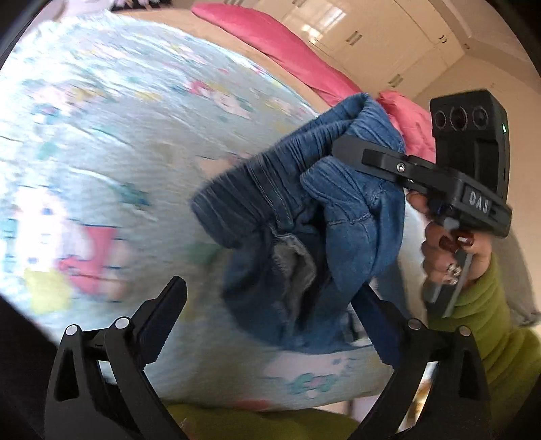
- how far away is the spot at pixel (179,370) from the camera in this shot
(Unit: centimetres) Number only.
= 9.2
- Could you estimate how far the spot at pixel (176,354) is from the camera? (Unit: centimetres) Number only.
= 9.7
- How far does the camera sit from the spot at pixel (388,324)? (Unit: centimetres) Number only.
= 6.7
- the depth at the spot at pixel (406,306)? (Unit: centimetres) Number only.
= 27.2
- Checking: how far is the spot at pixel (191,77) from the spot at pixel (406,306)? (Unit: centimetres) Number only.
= 50.7
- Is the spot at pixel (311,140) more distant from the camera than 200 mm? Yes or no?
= no
